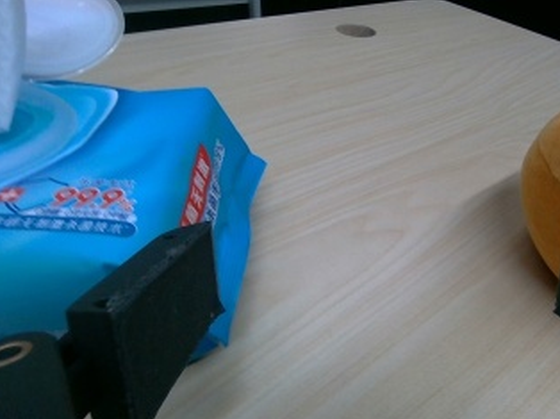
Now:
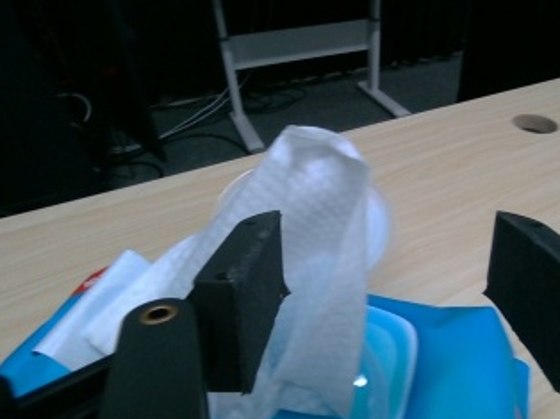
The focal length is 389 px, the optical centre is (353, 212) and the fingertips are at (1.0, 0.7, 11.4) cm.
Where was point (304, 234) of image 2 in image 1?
out of view
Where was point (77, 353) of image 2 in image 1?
out of view
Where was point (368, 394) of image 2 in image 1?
[47, 125]
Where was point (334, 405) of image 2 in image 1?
out of view
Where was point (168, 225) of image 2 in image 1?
out of view
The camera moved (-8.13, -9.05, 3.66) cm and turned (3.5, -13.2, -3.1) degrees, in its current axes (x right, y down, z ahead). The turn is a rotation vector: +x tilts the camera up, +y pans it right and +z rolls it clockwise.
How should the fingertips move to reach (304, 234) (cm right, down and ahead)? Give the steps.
Match in image 1: out of view, so can't triangulate
Depth by eye ~ 11.2 cm
Right of the camera = (x - centre x) * depth / focal length = (304 - 353) * 11.2 / 389 = -1.4 cm
Down from the camera = (y - centre y) * depth / focal length = (234 - 212) * 11.2 / 389 = 0.6 cm
From the fingertips = (right, down, depth) - fingertips = (-1.4, 0.6, 11.2) - (1.0, 0.7, 11.4) = (-2.4, -0.1, -0.2) cm
Is that point where the fingertips would close? maybe
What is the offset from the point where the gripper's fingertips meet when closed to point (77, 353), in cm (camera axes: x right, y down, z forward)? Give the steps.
Match in image 1: out of view, so can't triangulate
Depth by eye ~ 14.6 cm
Right of the camera ~ -10.5 cm
Down from the camera ~ 5.4 cm
From the fingertips = (right, down, depth) - fingertips = (-10.5, 5.4, 14.6) - (1.0, 0.7, 11.4) = (-11.5, 4.7, 3.2) cm
Is that point where the fingertips would close? no
